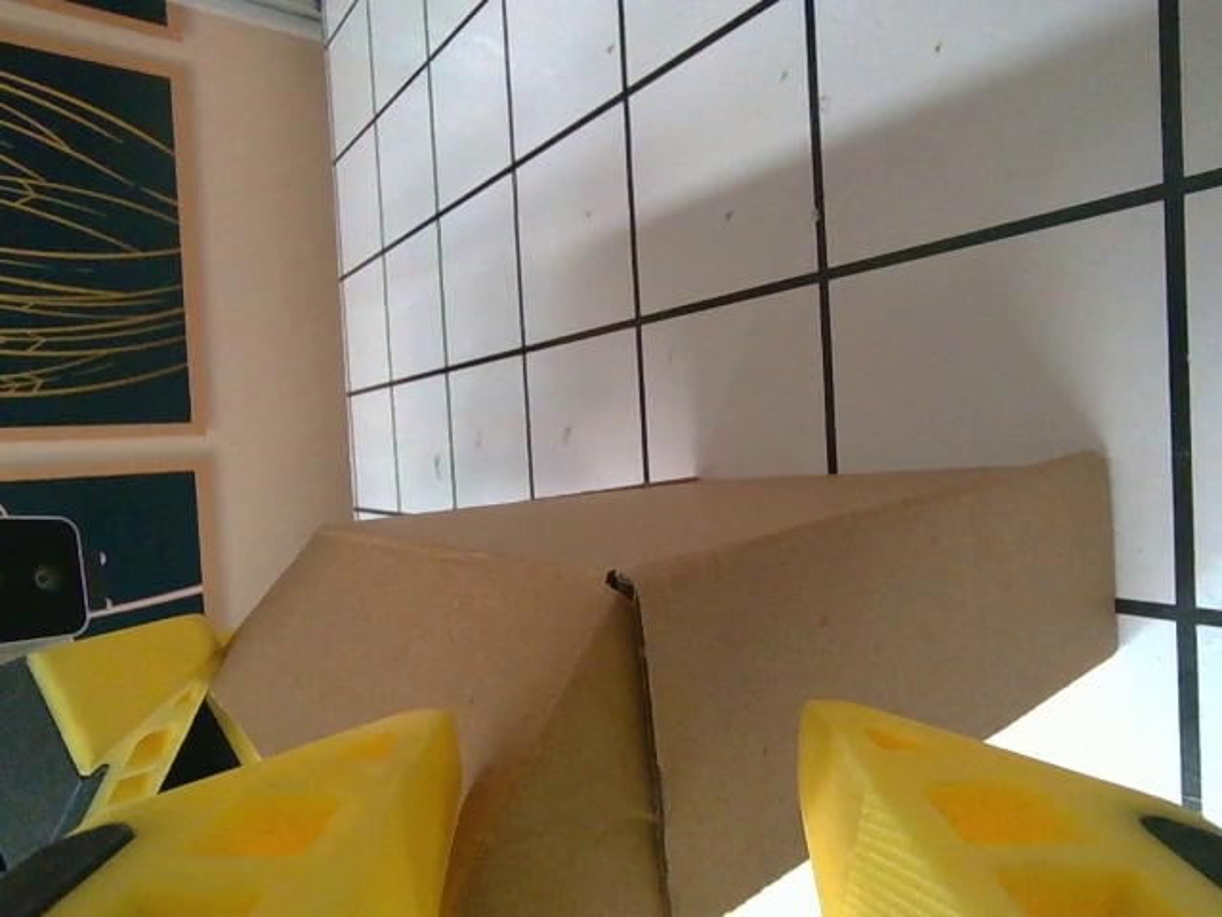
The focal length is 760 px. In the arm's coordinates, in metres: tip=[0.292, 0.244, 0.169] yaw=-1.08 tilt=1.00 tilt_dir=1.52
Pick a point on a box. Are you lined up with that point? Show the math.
Box: at (860, 612)
Going straight down, the gripper lands at: (692, 725)
Gap right in the picture ~ -0.005 m, after correcting for the viewing angle (in raw pixels, the point is right of the landing spot)
Gap up in the picture ~ 0.008 m
Picture right, in the arm's axes = (cos(yaw), sin(yaw)) = (cos(-1.08), sin(-1.08)) = (0.471, -0.882)
Picture up, in the arm's axes = (-sin(yaw), cos(yaw)) = (0.882, 0.471)
Move = gap right * picture right + gap up * picture up = -0.005 * (0.471, -0.882) + 0.008 * (0.882, 0.471) = (0.005, 0.008) m
New position = tip + move = (0.292, 0.244) + (0.005, 0.008) = (0.297, 0.252) m
Distance to move = sqrt(0.005**2 + 0.008**2) = 0.009 m
Lined up (within 0.02 m)? 0.009 < 0.02, so yes
